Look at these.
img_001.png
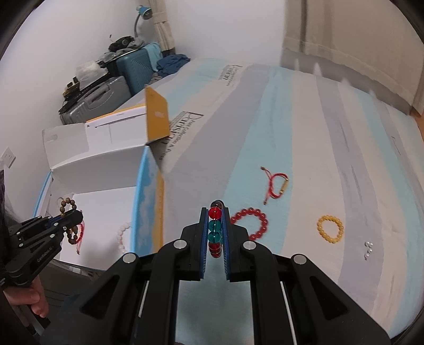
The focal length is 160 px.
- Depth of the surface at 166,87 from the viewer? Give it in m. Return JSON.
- {"estimate_m": 0.814}
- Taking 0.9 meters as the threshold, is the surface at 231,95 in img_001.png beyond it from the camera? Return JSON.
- {"estimate": false}
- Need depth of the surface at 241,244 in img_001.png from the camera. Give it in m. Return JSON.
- {"estimate_m": 0.075}
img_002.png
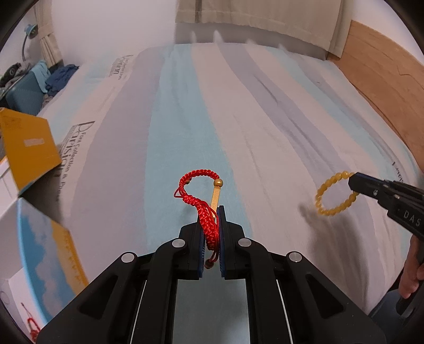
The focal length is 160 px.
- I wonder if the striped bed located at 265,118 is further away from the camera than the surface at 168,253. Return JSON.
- {"estimate": true}
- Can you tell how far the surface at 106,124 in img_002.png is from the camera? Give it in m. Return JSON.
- {"estimate_m": 0.343}
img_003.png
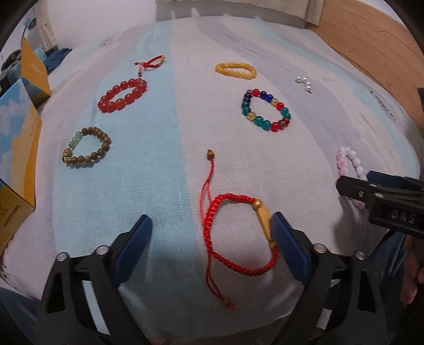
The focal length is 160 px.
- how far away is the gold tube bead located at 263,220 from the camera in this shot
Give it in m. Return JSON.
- {"estimate_m": 0.110}
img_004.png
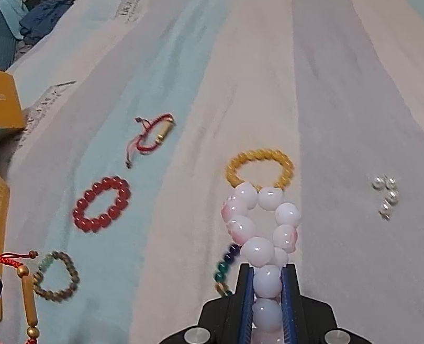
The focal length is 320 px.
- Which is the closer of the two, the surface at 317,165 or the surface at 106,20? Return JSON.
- {"estimate": "surface at 317,165"}
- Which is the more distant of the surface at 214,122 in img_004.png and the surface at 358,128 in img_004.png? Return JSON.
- {"estimate": "surface at 214,122 in img_004.png"}
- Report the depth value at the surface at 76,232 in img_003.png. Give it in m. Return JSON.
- {"estimate_m": 0.097}
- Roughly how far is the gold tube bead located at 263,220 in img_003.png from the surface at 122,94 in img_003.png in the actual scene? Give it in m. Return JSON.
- {"estimate_m": 0.238}
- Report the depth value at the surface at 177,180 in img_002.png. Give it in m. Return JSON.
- {"estimate_m": 0.254}
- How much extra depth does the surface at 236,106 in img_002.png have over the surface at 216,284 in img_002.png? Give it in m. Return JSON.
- {"estimate_m": 0.229}
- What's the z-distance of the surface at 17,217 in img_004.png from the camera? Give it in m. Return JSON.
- {"estimate_m": 0.395}
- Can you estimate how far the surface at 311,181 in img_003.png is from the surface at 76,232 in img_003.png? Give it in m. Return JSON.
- {"estimate_m": 0.215}
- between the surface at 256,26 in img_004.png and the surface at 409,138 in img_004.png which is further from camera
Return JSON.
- {"estimate": "surface at 256,26 in img_004.png"}
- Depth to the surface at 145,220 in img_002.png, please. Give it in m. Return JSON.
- {"estimate_m": 0.212}
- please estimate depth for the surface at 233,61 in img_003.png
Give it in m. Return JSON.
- {"estimate_m": 0.262}
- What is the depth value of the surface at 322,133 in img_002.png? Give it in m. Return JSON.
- {"estimate_m": 0.359}
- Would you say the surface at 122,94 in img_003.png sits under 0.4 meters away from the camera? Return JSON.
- {"estimate": true}
